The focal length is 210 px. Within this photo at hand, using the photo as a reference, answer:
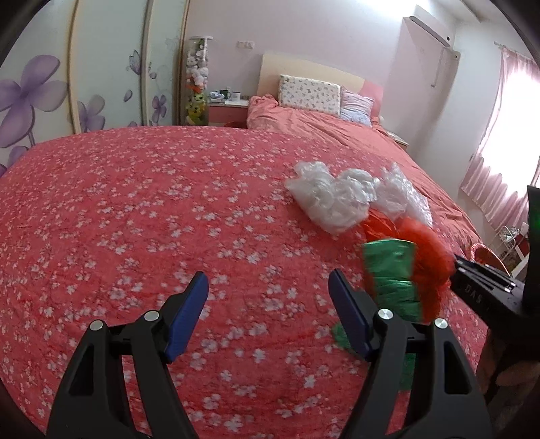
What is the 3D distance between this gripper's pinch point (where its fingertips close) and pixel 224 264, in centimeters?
6.0

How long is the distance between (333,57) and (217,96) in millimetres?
1366

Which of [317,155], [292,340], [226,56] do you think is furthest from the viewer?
[226,56]

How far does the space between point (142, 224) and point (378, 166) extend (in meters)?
0.47

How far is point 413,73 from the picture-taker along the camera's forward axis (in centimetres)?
171.5

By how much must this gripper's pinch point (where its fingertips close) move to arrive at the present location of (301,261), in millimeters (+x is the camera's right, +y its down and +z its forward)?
(30, 4, 62)

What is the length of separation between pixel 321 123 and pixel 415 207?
1.58 meters

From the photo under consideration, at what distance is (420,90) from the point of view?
1871mm

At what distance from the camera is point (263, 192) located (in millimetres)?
265

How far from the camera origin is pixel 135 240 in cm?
17.1

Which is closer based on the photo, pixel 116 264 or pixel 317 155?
pixel 116 264

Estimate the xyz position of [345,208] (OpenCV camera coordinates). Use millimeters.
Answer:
(82, -12, 215)

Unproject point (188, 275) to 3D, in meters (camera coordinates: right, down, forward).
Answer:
(-0.067, 0.046, 0.159)

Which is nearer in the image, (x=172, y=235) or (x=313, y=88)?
(x=172, y=235)

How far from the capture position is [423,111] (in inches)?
82.13

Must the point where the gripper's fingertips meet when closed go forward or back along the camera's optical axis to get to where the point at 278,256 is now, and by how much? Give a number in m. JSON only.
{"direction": "forward", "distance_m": 0.062}

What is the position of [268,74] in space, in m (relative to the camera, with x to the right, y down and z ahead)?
(-0.010, -1.507, 1.769)

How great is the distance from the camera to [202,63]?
5.096 feet

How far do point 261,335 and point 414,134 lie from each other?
3377 millimetres

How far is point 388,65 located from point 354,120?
1.02 metres

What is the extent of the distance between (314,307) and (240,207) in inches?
5.31

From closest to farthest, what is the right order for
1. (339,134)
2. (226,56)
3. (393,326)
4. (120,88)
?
(393,326), (120,88), (339,134), (226,56)

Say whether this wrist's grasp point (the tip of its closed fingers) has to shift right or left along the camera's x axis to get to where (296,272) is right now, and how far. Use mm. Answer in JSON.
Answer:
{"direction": "right", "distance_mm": 25}

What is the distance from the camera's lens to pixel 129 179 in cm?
23.9

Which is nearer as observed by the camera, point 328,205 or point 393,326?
point 393,326

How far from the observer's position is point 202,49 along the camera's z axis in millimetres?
1443

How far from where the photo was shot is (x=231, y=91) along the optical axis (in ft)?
6.40
